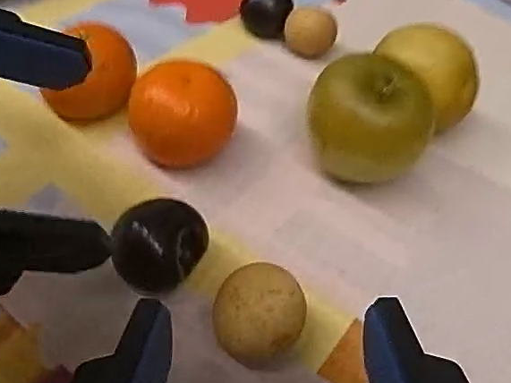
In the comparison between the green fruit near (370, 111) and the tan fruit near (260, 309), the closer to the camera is the tan fruit.
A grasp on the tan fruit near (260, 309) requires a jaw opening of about 2.7 cm.
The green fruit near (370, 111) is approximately 4.6 cm in width.
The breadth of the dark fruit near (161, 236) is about 3.0 cm.
